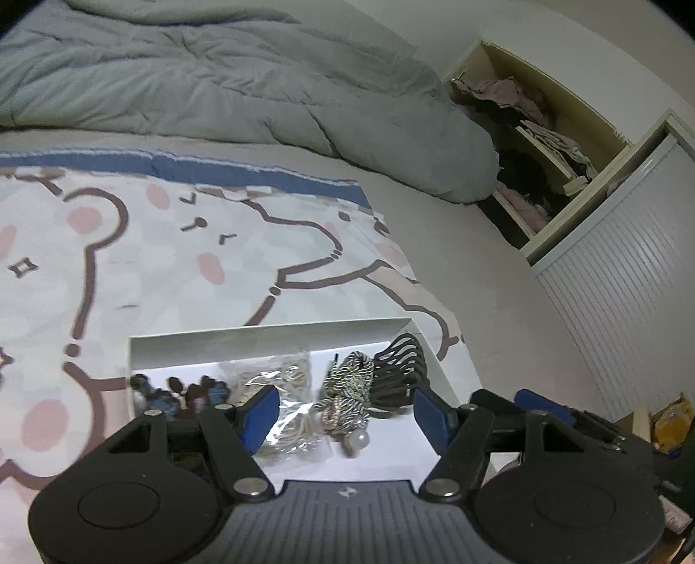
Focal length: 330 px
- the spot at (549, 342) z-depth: 76.9 cm
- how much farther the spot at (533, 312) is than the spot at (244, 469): 74.3 cm
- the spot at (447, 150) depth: 89.3 cm
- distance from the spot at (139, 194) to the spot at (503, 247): 102.7 cm
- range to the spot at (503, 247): 98.1 cm
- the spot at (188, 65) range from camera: 43.2 cm
